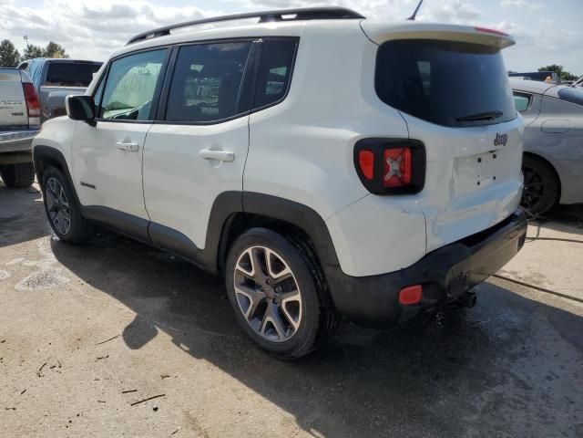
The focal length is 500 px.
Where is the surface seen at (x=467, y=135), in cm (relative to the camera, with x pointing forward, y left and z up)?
(245, -87, 41)

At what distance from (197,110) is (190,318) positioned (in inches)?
55.0

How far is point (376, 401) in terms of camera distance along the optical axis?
2.54m

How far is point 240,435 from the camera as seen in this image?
232 centimetres

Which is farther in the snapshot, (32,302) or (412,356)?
(32,302)

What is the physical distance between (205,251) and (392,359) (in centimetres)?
130

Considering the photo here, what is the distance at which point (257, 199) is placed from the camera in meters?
2.64

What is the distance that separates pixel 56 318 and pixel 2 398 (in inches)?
34.2

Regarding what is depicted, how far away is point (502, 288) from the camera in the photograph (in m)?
3.90

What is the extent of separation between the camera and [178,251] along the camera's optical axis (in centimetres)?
337

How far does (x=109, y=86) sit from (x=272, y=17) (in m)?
1.78

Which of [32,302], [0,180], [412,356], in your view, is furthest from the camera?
[0,180]

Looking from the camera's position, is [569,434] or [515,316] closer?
[569,434]

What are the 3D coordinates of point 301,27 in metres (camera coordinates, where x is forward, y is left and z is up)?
(2.57, -0.05, 0.99)

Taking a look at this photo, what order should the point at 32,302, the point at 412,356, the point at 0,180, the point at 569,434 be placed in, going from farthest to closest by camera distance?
the point at 0,180
the point at 32,302
the point at 412,356
the point at 569,434

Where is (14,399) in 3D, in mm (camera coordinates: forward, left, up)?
(2561, 1434, -930)

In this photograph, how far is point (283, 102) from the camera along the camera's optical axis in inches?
101

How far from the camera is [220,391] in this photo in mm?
2631

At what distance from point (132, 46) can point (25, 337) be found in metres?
2.24

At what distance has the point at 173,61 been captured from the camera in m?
3.34

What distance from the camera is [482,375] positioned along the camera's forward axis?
2.76 m

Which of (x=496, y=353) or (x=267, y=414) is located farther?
(x=496, y=353)

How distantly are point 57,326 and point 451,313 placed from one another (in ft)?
8.78
